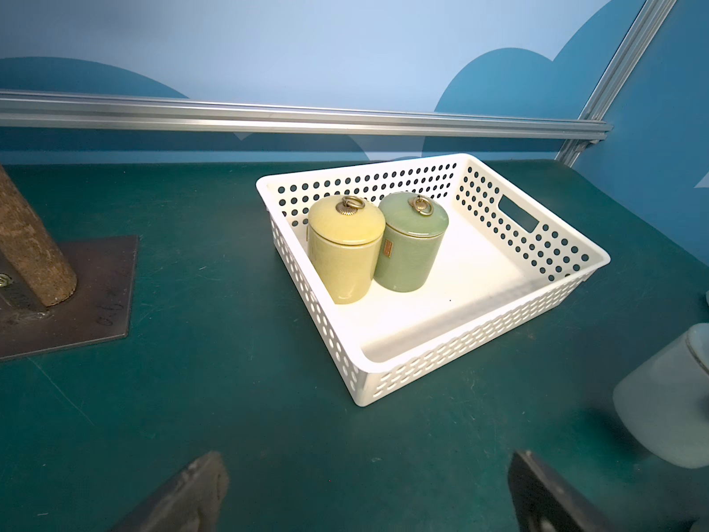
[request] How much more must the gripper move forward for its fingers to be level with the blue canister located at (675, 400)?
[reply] 102 mm.
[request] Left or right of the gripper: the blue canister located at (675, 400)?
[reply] Right.
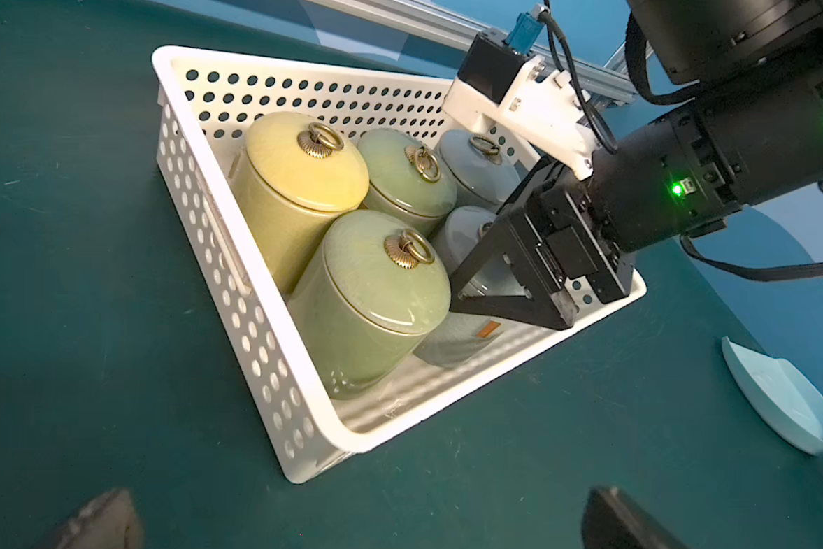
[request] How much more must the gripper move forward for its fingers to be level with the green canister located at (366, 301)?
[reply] 130 mm.
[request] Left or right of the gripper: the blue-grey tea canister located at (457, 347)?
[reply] Right.
